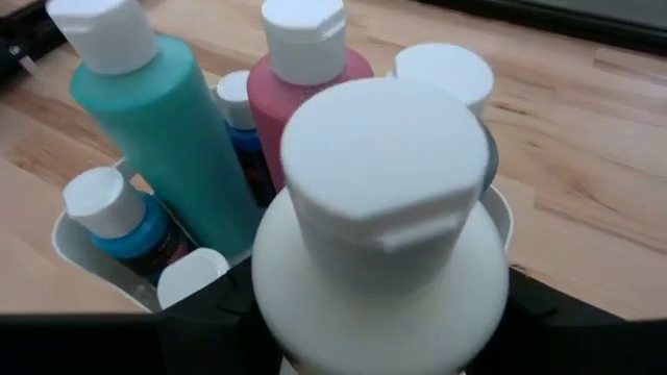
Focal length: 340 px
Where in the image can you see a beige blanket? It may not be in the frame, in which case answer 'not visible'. not visible
Where along the depth axis is the small blue bottle at (116,213), counting from the camera? Answer in inches. It may not be in the frame, in which case answer 'not visible'. 5.8 inches.
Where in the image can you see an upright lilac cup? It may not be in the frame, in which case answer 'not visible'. not visible
